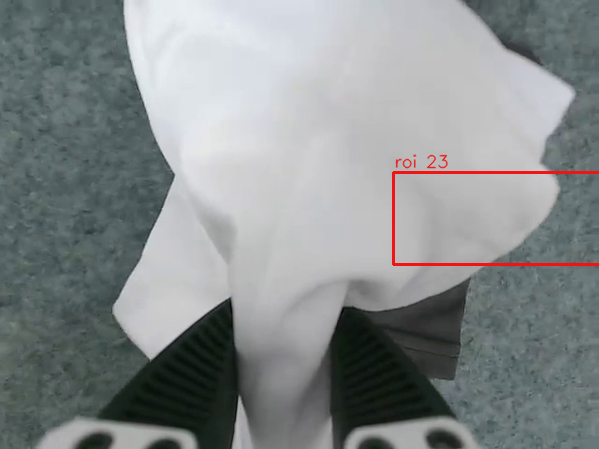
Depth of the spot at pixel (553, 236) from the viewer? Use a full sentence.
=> The spot at pixel (553, 236) sits 254mm from the camera.
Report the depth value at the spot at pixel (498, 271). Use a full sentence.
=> Relative to the camera, the spot at pixel (498, 271) sits at a depth of 252mm.
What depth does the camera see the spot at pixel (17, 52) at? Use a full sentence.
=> The spot at pixel (17, 52) lies at roughly 186mm from the camera.
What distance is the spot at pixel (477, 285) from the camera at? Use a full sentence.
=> Along the camera's viewing axis, the spot at pixel (477, 285) is 252mm out.
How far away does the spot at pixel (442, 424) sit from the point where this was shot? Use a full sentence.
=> The camera is separated from the spot at pixel (442, 424) by 74mm.
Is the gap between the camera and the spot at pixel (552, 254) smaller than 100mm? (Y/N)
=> N
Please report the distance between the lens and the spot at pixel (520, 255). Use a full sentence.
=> Along the camera's viewing axis, the spot at pixel (520, 255) is 252mm out.
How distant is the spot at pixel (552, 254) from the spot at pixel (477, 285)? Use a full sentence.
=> In the real scene, the spot at pixel (477, 285) and the spot at pixel (552, 254) are separated by 50mm, point to point.
